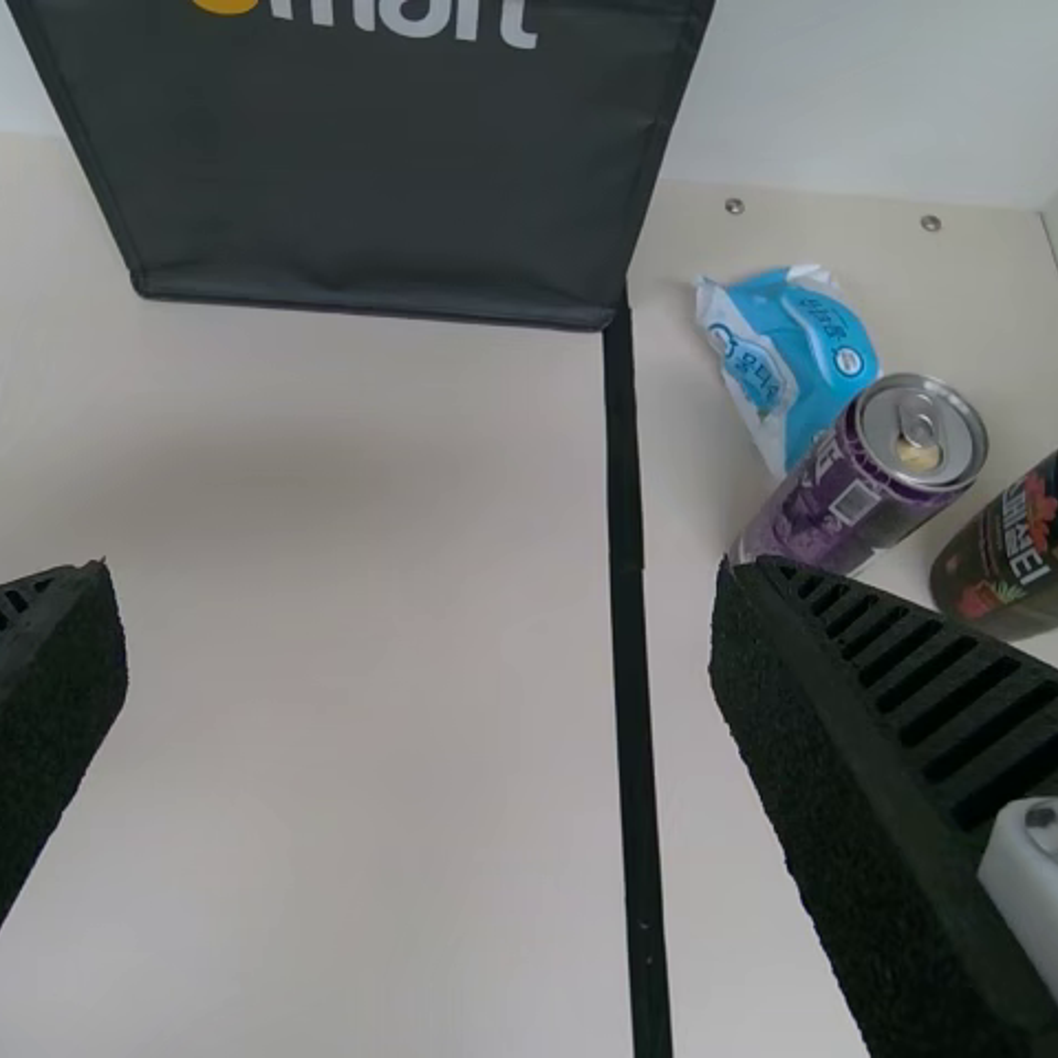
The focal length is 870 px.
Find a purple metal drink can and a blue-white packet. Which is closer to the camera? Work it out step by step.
Purple metal drink can: at (902, 452), depth: about 33.8 cm
Blue-white packet: at (794, 351), depth: about 46.9 cm
Compare the depths: 33.8 < 46.9
Closer to the camera: purple metal drink can
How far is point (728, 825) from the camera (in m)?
0.42
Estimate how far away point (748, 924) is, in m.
0.40
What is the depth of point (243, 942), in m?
0.38
